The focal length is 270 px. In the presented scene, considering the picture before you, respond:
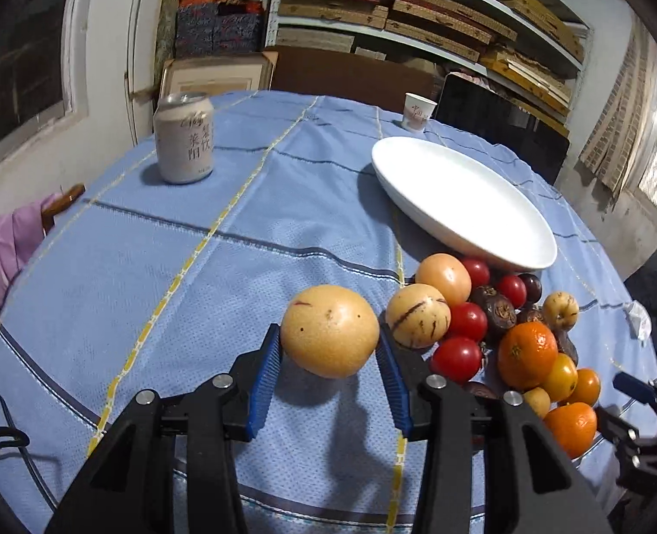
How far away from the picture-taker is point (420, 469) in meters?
0.10

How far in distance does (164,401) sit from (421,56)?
1633 millimetres

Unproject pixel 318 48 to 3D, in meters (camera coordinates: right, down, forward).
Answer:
(-0.051, -1.123, 1.026)

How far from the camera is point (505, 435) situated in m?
0.05

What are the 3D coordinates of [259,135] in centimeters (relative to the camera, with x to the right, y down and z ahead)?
(-10.1, -19.5, 34.9)

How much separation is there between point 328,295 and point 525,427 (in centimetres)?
9.2

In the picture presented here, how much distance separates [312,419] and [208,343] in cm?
7.1

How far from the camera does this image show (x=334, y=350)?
0.10 m

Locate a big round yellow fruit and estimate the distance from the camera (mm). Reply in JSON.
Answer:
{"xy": [330, 331], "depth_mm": 104}

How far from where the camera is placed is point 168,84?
99.5cm

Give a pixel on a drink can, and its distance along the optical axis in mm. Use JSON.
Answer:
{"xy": [185, 138], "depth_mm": 205}

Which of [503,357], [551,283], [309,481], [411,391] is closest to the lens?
[411,391]

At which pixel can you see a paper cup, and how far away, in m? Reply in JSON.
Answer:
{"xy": [418, 110], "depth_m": 0.479}

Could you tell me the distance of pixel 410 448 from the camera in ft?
0.36

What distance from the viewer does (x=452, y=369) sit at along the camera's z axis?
0.420ft

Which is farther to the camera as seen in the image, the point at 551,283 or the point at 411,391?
the point at 551,283

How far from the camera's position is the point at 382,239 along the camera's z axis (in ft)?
0.74

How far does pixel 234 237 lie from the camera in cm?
19.8

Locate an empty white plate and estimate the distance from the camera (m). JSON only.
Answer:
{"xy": [461, 205], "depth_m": 0.290}

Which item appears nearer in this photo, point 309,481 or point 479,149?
point 309,481

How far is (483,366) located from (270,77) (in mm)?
1408
